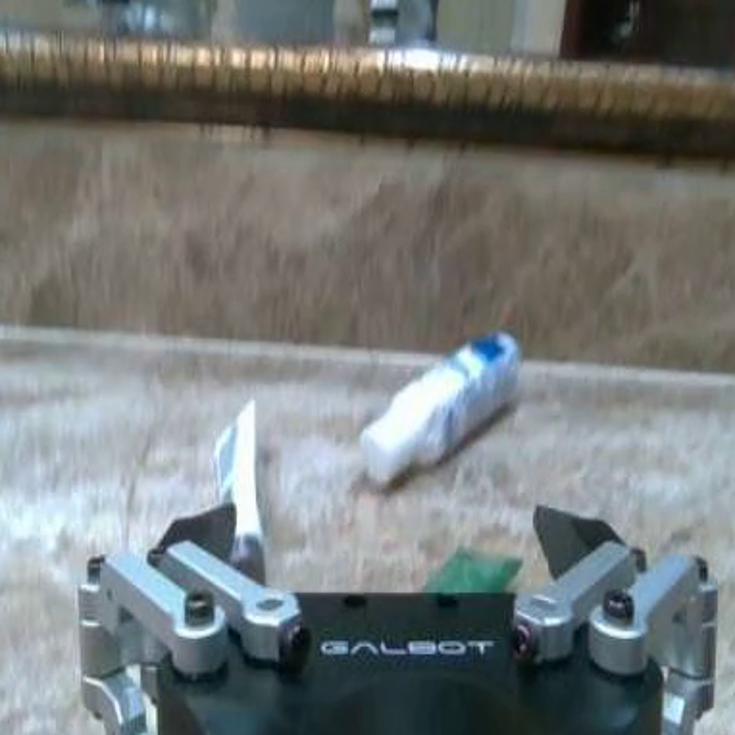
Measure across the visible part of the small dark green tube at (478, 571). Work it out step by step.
Physical span ≈ 4.0 cm
Opposite edges: (437, 571), (518, 571)
Apparent span = 518 - 437 = 81 px
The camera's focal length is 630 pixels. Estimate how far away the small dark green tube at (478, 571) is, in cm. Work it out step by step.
Distance from the camera = focal length × physical span / apparent span = 630 × 4.0 / 81 = 31.1 cm
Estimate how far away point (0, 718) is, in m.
0.245
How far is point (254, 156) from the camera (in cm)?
47.0
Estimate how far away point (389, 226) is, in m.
0.477
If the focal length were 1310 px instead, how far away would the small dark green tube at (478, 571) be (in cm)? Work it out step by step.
Distance from the camera = focal length × physical span / apparent span = 1310 × 4.0 / 81 = 64.7 cm
